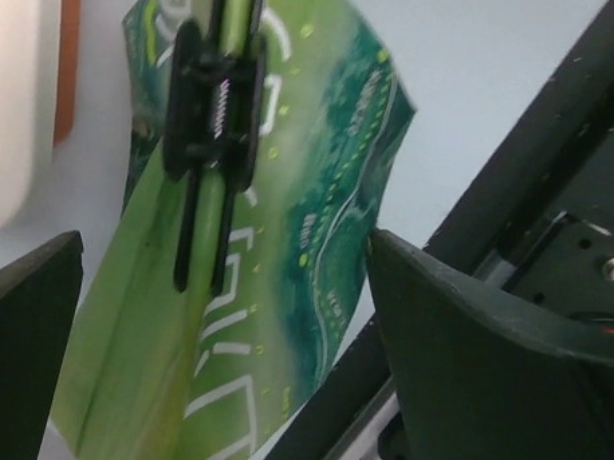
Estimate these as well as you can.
If the goal is to get the green pouch nearer the photo's vertical midline, should I tap its left or right side?
A: right
B: left
Answer: B: left
Of the two upright gridlines in a rule-of-thirds overlay, which one, left or right, is closer to the black clip?
A: right
B: left
Answer: B: left
Suppose someone pokes the green pouch so it slides right in the picture; does it go toward the centre or away from the centre of the frame?
A: toward the centre
B: away from the centre
Answer: A: toward the centre
Scanning the photo from top to bottom, which of the green pouch or the black clip would you reach last?
A: the black clip
B: the green pouch
Answer: B: the green pouch
